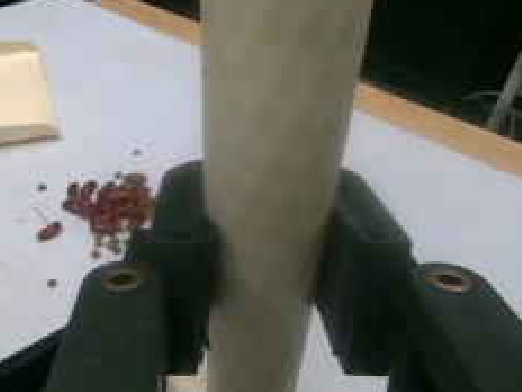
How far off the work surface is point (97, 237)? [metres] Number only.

0.000

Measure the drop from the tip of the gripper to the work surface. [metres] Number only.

0.148

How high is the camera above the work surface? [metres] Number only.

0.222

